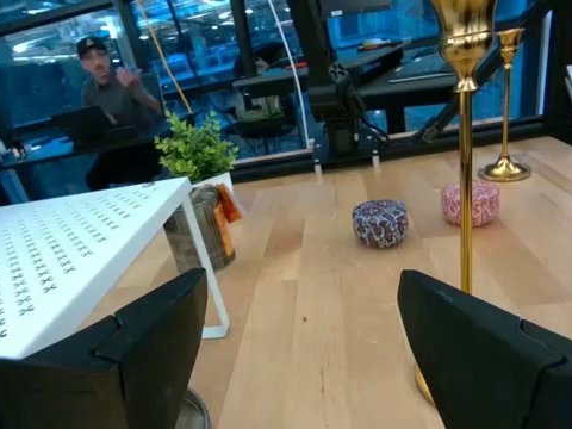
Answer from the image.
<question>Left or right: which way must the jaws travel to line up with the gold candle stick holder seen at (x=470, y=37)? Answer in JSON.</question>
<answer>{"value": "right"}</answer>
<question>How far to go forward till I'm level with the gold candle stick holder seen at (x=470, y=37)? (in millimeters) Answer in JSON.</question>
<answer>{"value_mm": 111}</answer>
